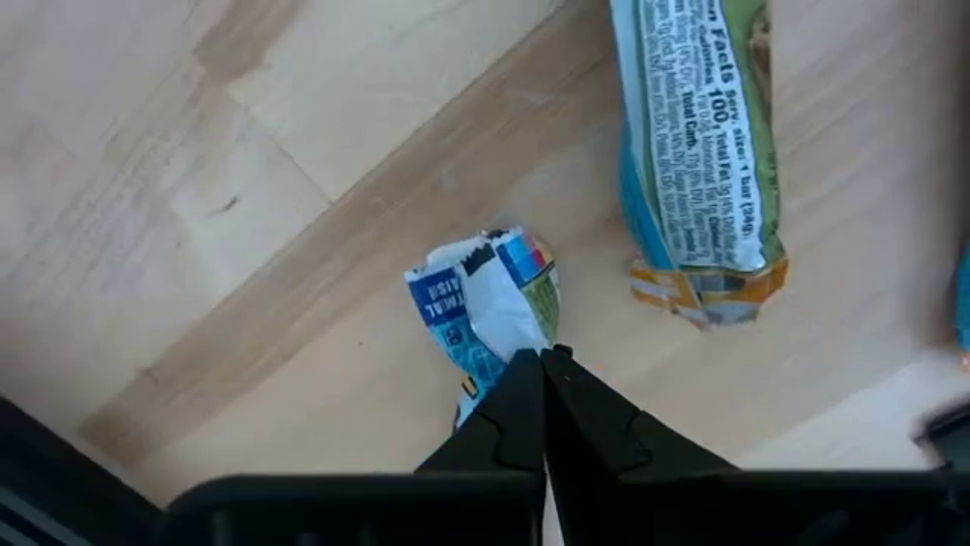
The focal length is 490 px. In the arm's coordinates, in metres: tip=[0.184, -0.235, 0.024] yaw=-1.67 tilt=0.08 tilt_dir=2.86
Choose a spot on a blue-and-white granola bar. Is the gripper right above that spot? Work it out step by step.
Blue-and-white granola bar: at (485, 304)
Spot straight below the gripper: (531, 336)
Error right in the picture ~ -0.012 m
Error up in the picture ~ 0.008 m
Picture right, in the arm's axes = (cos(yaw), sin(yaw)) = (cos(-1.67), sin(-1.67)) = (-0.099, -0.995)
Picture up, in the arm's axes = (-sin(yaw), cos(yaw)) = (0.995, -0.099)
Move = error right * picture right + error up * picture up = -0.012 * (-0.099, -0.995) + 0.008 * (0.995, -0.099) = (0.009, 0.011) m
Goal = tip + move = (0.184, -0.235) + (0.009, 0.011) = (0.193, -0.224) m
Length of the move = sqrt(0.009**2 + 0.011**2) = 0.014 m
Lined up (within 0.02 m)? 0.014 < 0.02, so yes
